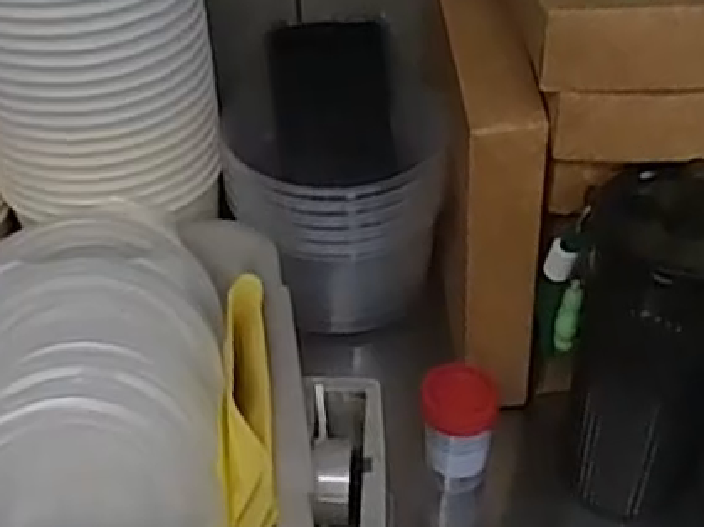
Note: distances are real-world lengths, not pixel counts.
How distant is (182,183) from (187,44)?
80 millimetres

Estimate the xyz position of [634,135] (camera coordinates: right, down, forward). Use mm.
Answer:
(137, -62, 472)

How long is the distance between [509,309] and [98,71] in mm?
262

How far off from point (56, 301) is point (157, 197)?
0.085 meters

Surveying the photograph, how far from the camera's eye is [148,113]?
569 mm

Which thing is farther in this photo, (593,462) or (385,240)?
(385,240)

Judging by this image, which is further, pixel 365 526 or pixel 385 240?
pixel 385 240

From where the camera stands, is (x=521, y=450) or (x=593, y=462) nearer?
(x=593, y=462)

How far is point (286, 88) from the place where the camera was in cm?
66.6

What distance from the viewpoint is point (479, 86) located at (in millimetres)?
510

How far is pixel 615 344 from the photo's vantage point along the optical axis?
518 millimetres

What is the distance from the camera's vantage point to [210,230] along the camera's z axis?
571mm

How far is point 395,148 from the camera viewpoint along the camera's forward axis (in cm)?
67.1

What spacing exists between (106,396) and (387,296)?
23.0 centimetres

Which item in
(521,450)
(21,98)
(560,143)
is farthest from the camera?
(521,450)

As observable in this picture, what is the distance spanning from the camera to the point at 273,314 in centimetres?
53.4

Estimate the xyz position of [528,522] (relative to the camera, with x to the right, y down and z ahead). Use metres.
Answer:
(0.119, 0.175, 0.662)

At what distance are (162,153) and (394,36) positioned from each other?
0.189 metres

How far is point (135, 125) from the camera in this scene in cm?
56.7

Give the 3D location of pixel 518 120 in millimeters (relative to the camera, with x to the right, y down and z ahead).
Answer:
(82, -71, 487)

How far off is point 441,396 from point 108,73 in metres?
0.253

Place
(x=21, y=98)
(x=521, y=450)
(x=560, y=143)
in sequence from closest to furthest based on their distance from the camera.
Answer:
(x=560, y=143) < (x=21, y=98) < (x=521, y=450)

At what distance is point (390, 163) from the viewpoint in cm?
67.1
